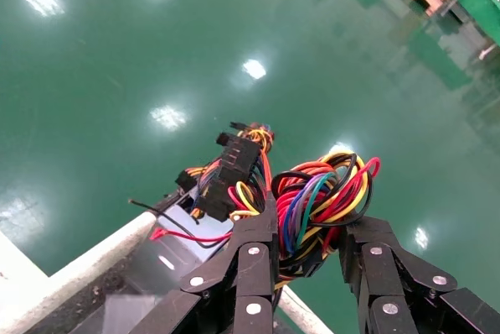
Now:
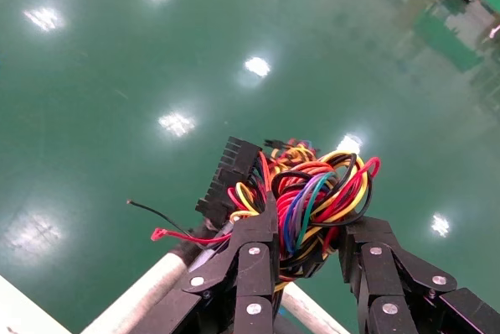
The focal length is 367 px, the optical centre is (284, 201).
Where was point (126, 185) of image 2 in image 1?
[114, 170]
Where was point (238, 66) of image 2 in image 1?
[232, 66]
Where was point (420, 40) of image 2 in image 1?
[413, 56]
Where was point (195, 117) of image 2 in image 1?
[186, 111]
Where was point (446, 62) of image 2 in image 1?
[436, 79]
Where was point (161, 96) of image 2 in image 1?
[154, 88]
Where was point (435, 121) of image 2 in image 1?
[421, 134]
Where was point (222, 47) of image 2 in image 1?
[218, 46]
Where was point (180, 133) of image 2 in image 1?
[169, 124]
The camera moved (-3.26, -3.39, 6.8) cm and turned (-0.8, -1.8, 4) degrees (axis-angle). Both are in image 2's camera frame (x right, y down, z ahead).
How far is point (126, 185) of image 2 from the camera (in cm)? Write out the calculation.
In image 1: (114, 170)
Lens distortion: small
With the camera's turn undone = (114, 170) rotated by (0.8, 1.8, -4) degrees = (126, 177)
Shift in y = 177 - 185 = -8 px, too small to triangulate
Estimated depth ≈ 136.8 cm
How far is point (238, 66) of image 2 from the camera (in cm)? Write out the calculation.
In image 1: (232, 66)
Lens distortion: small
With the camera's turn undone = (232, 66) rotated by (0.8, 1.8, -4) degrees = (234, 64)
Shift in x = 234 - 238 = -4 px, too small to triangulate
Estimated depth ≈ 209.2 cm
